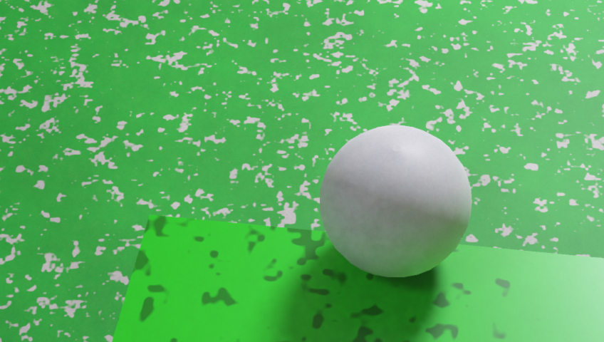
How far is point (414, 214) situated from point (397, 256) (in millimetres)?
15

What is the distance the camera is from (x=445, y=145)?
17.52 inches

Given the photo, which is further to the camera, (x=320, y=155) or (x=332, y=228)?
(x=320, y=155)

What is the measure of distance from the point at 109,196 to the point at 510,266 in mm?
135

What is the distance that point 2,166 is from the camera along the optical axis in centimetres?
49.9

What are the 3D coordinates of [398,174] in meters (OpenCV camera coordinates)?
(0.028, 0.001, 0.429)

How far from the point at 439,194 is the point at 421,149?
0.58 inches

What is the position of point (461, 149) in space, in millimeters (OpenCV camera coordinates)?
(54, -7, 498)

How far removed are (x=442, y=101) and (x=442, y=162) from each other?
8.2 cm

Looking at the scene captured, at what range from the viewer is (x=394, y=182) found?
428 mm

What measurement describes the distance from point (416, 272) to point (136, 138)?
0.391 ft

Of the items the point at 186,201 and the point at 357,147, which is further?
the point at 186,201

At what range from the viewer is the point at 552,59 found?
20.76 inches

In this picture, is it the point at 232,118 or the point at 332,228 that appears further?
the point at 232,118

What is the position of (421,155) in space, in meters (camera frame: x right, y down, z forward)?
(0.035, -0.005, 0.433)

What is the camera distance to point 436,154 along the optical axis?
0.436m

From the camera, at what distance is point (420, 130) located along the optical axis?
44.6 cm

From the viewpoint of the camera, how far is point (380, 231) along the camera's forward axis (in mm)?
429

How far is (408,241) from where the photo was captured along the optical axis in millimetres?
430

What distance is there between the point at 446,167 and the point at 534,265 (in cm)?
5.1

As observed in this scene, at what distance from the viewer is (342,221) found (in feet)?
1.427
